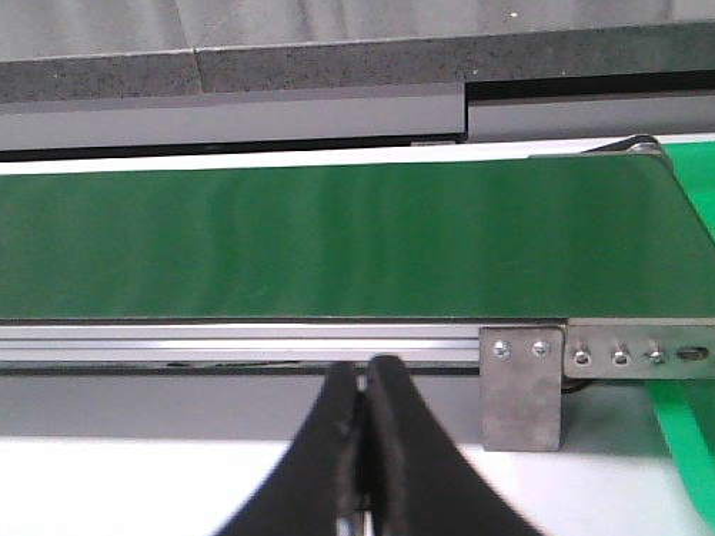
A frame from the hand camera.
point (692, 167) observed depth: 48.2 centimeters
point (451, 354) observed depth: 29.8 centimeters
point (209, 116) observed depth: 60.9 centimeters
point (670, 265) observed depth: 30.8 centimeters
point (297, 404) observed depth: 36.0 centimeters
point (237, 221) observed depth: 37.6 centimeters
